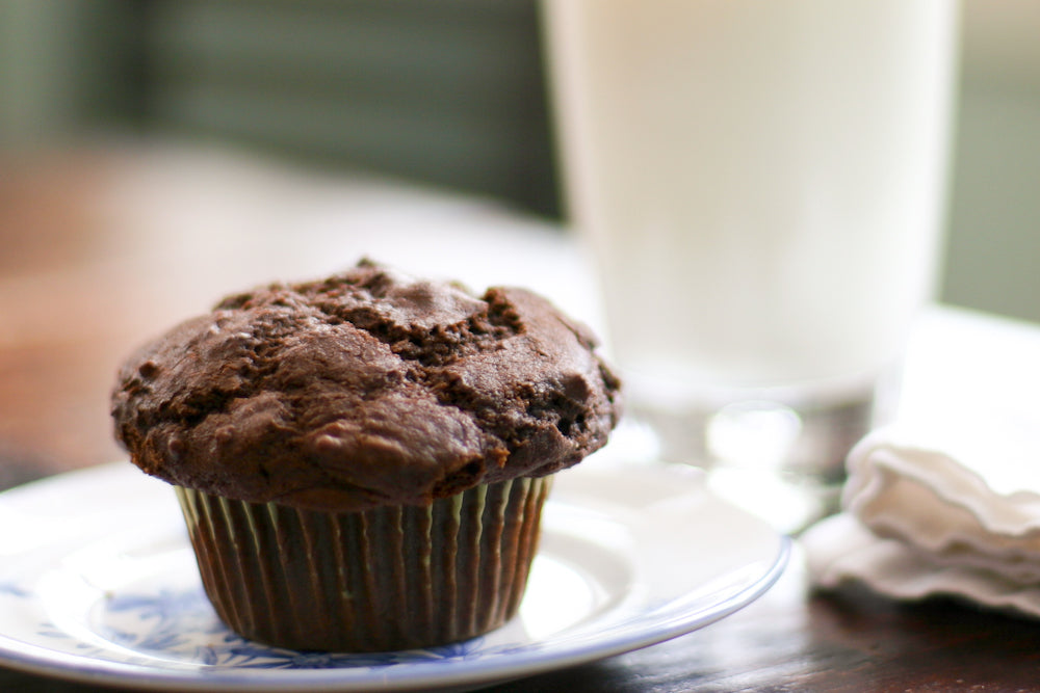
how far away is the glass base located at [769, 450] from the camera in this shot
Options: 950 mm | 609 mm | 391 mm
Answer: 391 mm
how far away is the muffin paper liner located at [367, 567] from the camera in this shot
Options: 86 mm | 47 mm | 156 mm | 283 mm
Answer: 283 mm
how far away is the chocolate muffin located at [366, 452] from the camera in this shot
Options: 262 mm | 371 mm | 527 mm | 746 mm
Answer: 262 mm
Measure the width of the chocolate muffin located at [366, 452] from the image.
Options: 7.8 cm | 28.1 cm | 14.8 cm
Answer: 7.8 cm
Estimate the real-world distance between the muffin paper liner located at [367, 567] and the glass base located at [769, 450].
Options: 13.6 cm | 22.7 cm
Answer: 13.6 cm
